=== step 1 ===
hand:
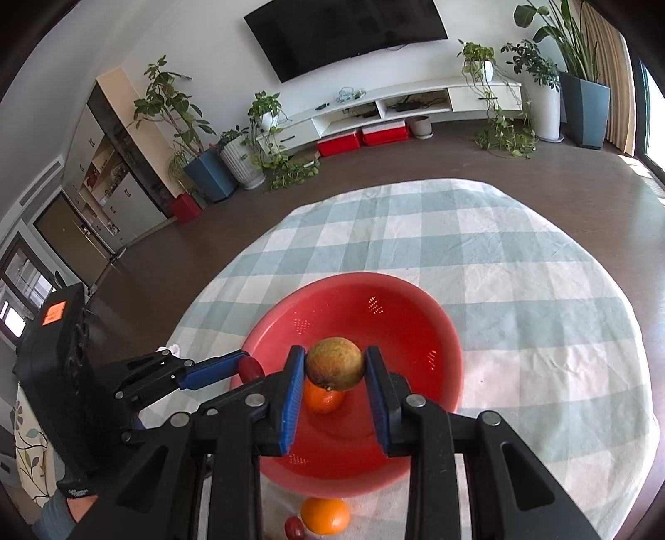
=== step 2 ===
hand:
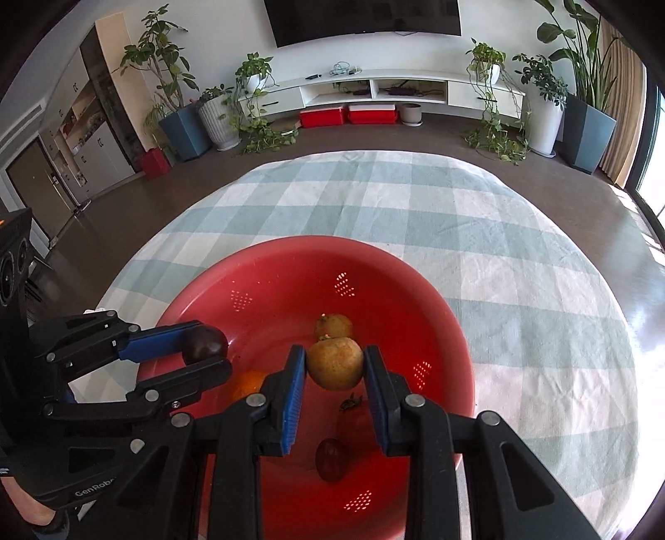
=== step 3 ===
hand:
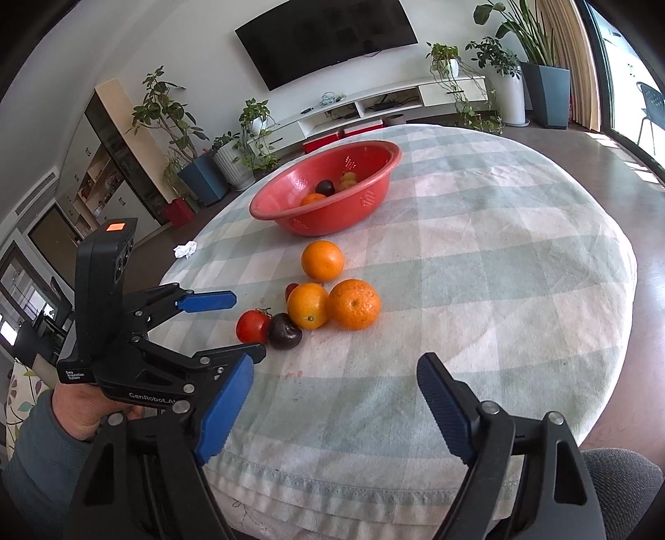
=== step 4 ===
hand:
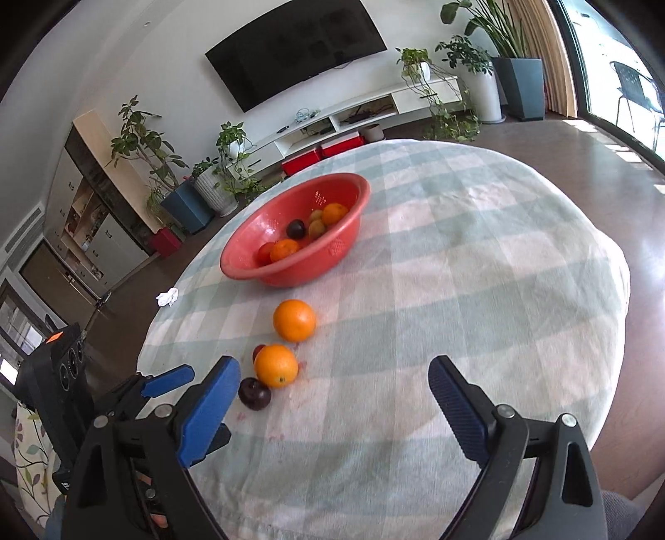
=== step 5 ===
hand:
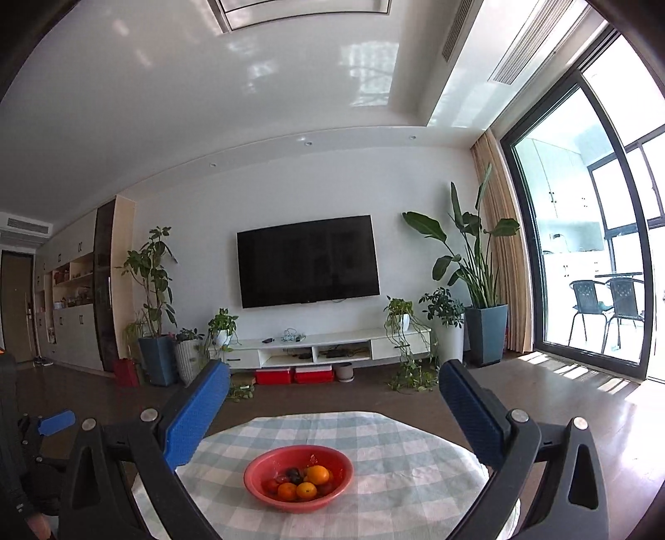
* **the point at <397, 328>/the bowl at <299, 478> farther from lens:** point at <397, 328>
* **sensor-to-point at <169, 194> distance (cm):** 263.7
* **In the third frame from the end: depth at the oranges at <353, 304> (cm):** 17.3
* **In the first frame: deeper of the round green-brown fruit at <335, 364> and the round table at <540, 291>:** round table
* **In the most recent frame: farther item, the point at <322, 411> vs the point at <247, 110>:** point at <247, 110>
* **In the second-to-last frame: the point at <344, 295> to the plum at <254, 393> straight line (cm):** 12.3
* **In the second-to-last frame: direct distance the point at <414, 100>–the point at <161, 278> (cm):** 276.1
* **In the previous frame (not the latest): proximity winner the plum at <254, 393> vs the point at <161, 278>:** plum at <254, 393>
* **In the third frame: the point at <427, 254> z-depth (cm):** 21.2
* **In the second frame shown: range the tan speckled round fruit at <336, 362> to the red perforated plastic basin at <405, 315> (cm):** 5.5
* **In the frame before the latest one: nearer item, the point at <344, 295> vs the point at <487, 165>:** point at <344, 295>
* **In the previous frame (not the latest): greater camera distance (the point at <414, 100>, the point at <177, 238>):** point at <177, 238>
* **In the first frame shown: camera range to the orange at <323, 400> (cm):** 20.0
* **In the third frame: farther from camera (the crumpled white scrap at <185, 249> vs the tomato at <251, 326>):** crumpled white scrap
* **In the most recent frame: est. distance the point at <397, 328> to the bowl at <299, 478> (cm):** 180.7
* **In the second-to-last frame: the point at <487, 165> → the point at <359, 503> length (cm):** 40.7
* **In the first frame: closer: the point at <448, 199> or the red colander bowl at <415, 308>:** red colander bowl at <415, 308>
